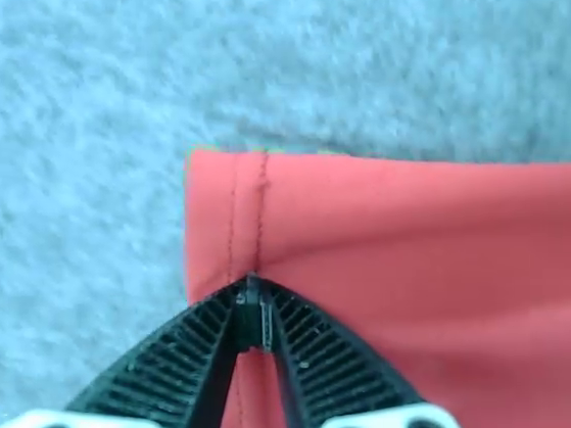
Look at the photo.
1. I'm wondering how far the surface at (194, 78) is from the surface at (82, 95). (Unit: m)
Approx. 0.030 m.
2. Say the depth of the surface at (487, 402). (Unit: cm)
Approx. 11.8 cm.
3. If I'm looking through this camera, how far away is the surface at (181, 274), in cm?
Approx. 12.5 cm.
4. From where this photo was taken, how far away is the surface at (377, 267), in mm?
Approx. 115 mm.
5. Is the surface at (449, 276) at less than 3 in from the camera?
Nope.
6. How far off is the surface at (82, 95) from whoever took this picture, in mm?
Approx. 118 mm.
